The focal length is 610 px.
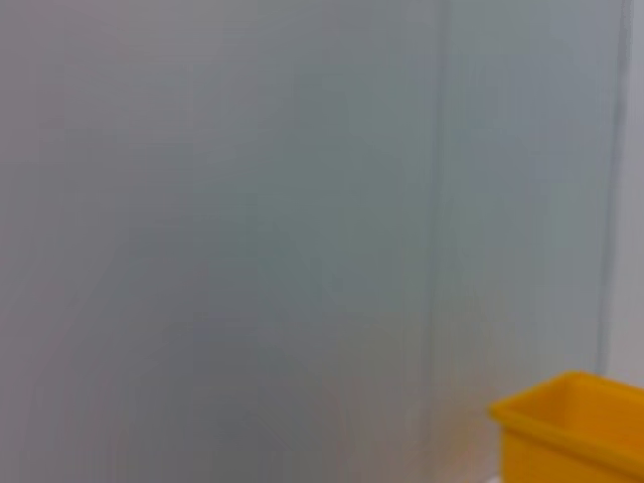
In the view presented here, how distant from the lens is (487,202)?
53.5 cm

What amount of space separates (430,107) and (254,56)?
174mm

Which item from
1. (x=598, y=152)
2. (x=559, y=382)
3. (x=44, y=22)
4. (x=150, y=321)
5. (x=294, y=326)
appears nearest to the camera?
(x=44, y=22)

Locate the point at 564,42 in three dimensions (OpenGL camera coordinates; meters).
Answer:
(0.252, 0.205, -0.628)

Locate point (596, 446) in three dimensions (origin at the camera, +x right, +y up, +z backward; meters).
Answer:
(0.185, -0.134, -0.409)

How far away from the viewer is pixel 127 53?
0.911 feet

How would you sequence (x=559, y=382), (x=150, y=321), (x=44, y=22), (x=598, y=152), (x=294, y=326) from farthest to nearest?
1. (x=598, y=152)
2. (x=559, y=382)
3. (x=294, y=326)
4. (x=150, y=321)
5. (x=44, y=22)

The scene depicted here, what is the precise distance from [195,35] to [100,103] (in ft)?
0.21

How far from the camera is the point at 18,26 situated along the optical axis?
24.3 cm

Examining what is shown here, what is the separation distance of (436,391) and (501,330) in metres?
0.12

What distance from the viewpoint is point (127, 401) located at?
0.29 meters

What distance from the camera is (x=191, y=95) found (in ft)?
0.99

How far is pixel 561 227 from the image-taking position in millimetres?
667

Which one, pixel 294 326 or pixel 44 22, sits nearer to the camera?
pixel 44 22

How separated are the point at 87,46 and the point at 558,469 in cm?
39.5

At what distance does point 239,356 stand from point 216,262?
0.189 feet

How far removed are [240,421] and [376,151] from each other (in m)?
0.20

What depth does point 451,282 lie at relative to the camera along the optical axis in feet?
1.65

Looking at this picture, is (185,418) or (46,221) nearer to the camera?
(46,221)

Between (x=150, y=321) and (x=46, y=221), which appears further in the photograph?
(x=150, y=321)

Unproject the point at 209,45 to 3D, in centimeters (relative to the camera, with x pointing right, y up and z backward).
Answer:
(-5.3, 10.0, -30.9)

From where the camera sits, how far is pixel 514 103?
0.56 metres

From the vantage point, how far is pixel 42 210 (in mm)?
257
